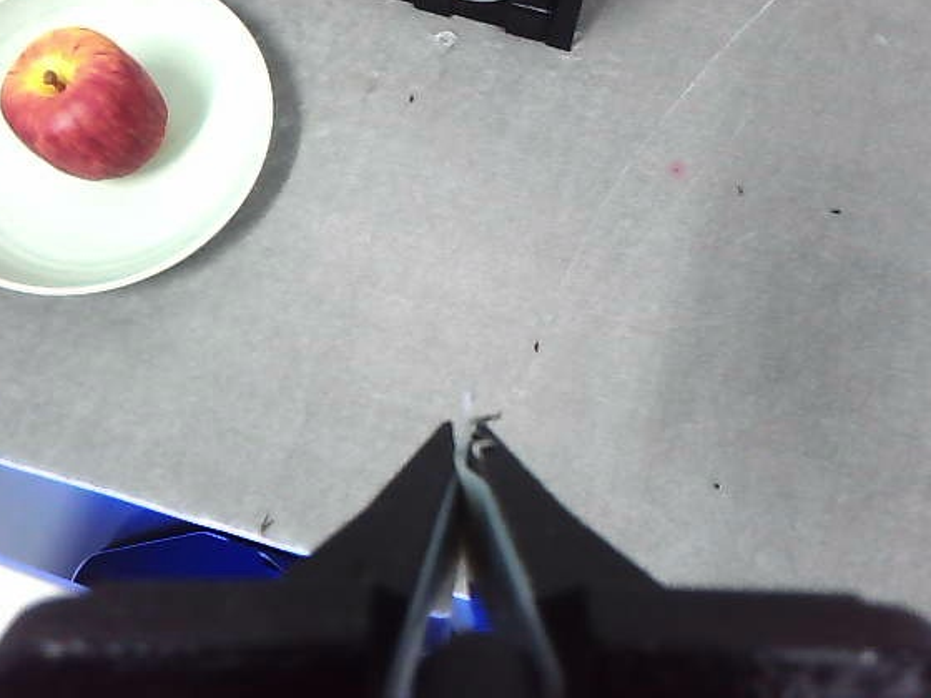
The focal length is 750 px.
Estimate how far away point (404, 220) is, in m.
0.417
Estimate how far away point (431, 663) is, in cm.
8.0
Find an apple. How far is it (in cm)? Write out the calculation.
Location: (83, 100)
Edges: (41, 157), (129, 55)
Apparent span = √((129 − 41)² + (157 − 55)²) = 135 px
True span ≈ 6.6 cm
Distance = focal length × true span / apparent span = 750 × 6.6 / 135 = 36.7 cm
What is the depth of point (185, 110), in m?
0.435
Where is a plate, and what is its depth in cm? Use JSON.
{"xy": [172, 191], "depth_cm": 42.0}
